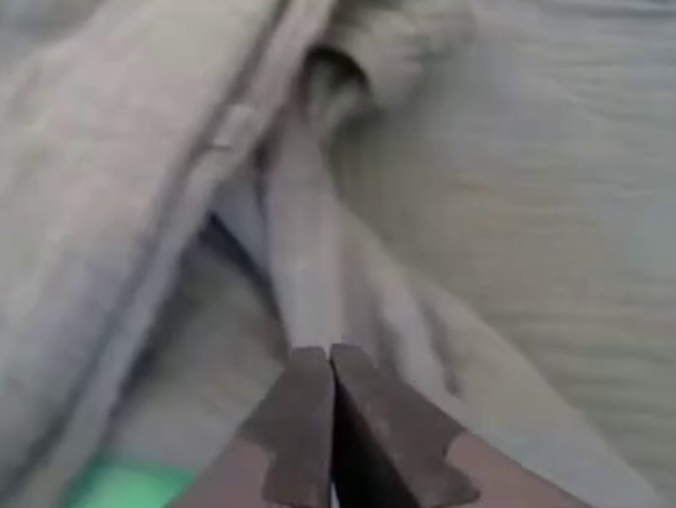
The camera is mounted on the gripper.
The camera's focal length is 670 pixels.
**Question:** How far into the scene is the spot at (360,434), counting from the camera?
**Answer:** About 3.2 inches

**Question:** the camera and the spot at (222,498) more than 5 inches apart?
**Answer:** No

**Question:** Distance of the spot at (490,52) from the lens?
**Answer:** About 7.3 inches

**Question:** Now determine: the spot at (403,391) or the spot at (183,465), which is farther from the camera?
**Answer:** The spot at (183,465)

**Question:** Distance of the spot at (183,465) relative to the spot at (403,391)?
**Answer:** About 2.7 inches

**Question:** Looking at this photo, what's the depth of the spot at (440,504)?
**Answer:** About 2.4 inches

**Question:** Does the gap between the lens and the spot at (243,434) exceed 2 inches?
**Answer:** Yes

